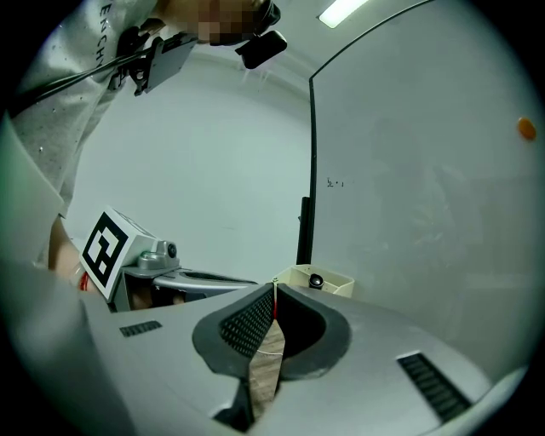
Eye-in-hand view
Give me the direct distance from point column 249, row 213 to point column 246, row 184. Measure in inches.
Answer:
11 in
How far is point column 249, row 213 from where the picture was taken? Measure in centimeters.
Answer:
124 cm
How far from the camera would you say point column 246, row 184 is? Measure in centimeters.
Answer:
123 cm
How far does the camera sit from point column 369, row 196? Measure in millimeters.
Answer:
208 mm
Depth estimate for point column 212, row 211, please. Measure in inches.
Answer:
42 in
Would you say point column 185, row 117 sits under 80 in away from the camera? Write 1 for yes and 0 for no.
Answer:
1
